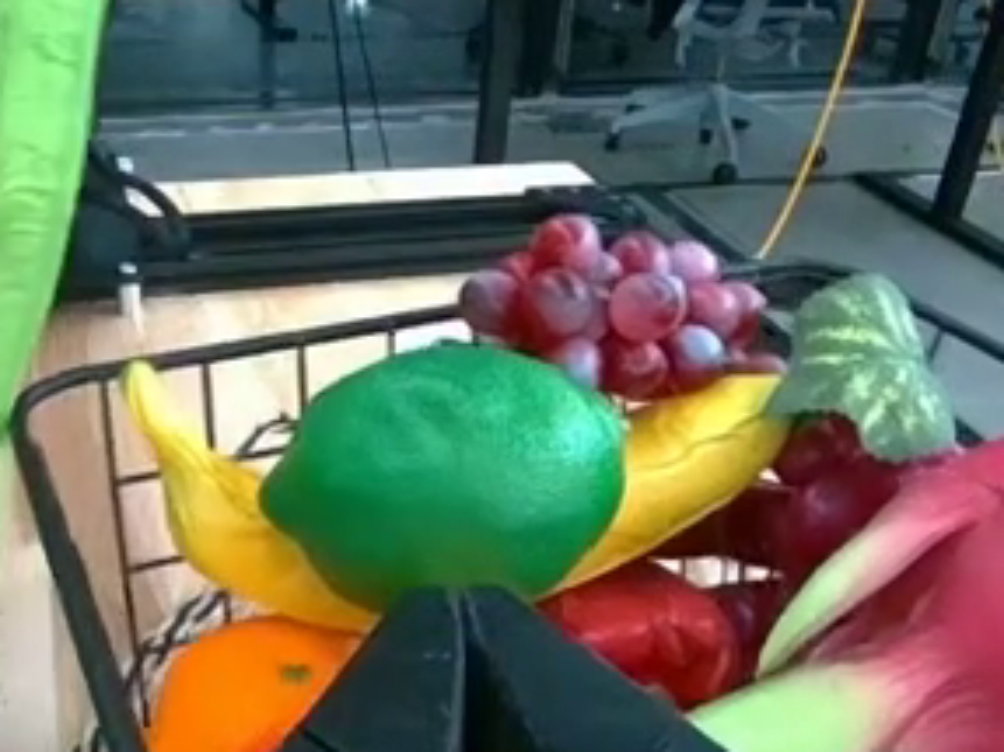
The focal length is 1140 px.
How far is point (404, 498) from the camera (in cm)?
22.5
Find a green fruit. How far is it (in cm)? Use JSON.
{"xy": [446, 484], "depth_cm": 22.5}
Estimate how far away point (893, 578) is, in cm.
23.8
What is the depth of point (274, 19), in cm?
338.3
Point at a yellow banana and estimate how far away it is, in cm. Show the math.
Location: (243, 554)
Edges: (179, 553), (261, 487)
Span in pixels = √((261 − 179)² + (553 − 487)²) = 105 px
True span ≈ 2.3 cm
Distance from the camera = focal length × true span ÷ span in pixels = 1140 × 2.3 ÷ 105 = 25.0 cm
